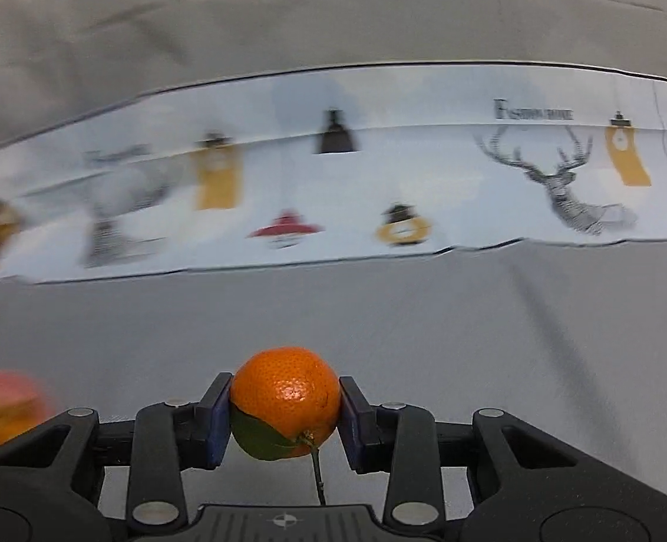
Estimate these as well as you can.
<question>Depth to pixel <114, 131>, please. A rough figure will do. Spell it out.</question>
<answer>Twenty-one inches.</answer>
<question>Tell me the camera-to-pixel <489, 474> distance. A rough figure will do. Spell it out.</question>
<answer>Three inches.</answer>
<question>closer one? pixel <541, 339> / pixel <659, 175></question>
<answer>Pixel <541, 339>.</answer>
